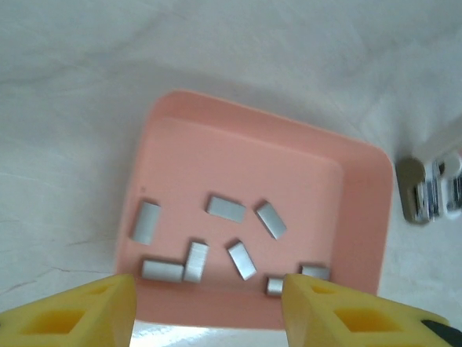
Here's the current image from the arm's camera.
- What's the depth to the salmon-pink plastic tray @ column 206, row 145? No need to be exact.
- Approximately 22cm.
